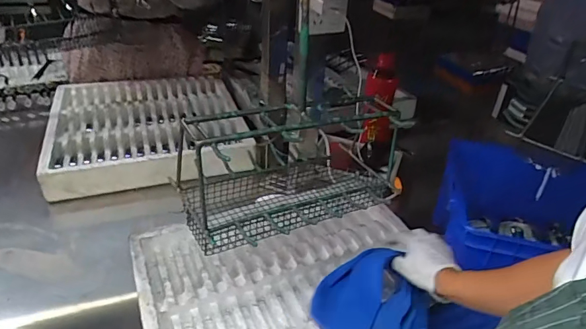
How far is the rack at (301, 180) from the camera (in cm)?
60.4
